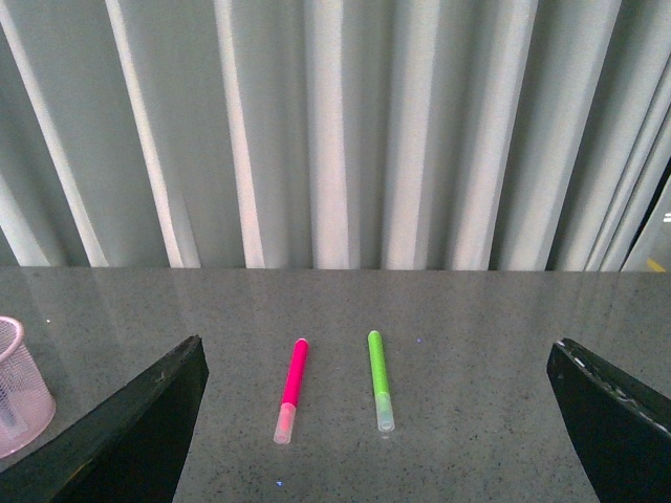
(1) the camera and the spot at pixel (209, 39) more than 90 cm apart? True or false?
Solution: False
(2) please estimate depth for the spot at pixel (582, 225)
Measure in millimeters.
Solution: 619 mm
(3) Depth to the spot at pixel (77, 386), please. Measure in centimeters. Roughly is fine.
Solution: 46 cm
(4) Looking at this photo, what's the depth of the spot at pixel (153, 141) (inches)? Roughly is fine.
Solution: 22 in
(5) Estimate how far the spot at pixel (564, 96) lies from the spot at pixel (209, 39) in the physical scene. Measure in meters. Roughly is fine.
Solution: 0.46 m
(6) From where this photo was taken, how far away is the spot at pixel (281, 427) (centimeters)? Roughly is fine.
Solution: 40 cm
